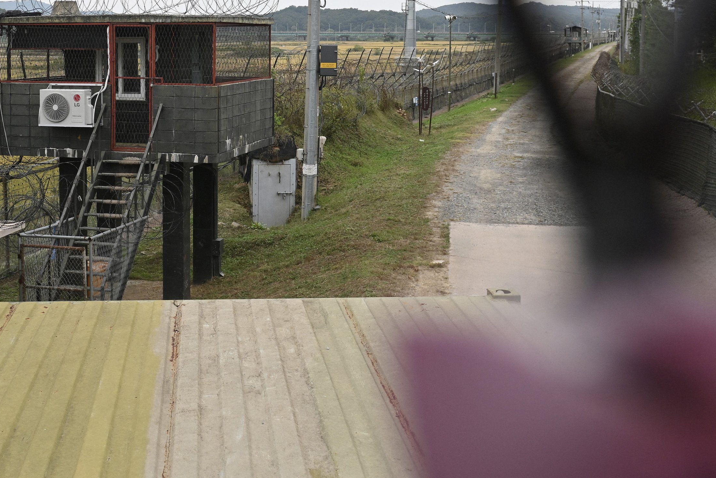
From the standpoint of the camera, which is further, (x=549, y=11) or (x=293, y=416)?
(x=293, y=416)

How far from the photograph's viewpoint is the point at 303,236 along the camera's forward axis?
15497mm

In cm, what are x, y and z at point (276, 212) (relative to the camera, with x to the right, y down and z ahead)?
(-161, -52, 1810)

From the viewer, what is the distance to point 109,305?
173 inches

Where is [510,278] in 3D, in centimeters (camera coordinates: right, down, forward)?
(13, 3, 77)

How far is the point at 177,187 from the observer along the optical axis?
42.9 ft

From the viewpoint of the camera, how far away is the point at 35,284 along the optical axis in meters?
10.7

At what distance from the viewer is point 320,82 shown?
59.2ft

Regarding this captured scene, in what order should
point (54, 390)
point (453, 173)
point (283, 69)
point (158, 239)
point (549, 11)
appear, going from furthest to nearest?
point (283, 69) > point (158, 239) > point (54, 390) > point (453, 173) > point (549, 11)

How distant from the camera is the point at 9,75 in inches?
463

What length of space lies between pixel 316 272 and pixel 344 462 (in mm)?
9881

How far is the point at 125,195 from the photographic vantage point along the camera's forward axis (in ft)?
41.3

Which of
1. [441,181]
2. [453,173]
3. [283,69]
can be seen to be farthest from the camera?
[283,69]

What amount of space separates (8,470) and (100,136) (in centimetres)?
951

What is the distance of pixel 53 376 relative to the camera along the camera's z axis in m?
3.65

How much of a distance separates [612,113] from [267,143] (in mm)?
13896

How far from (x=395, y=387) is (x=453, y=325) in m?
0.42

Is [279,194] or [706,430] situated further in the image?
[279,194]

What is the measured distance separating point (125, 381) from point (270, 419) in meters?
0.62

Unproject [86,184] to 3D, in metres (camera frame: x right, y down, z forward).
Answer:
(-3.68, -0.74, 12.38)

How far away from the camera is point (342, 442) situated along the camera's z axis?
10.8 feet

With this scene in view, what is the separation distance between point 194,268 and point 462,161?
44.1 ft

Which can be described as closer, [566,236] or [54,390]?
[566,236]
